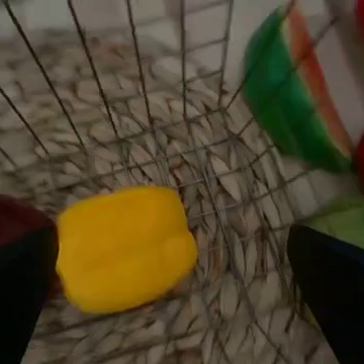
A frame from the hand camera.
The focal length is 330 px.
gripper advance to level with the yellow pepper at <126, 246>: 66 mm
the yellow pepper at <126, 246> left-right relation to gripper: left
wrist image vertical delta from the gripper's centerline to the yellow pepper at <126, 246>: down 41 mm
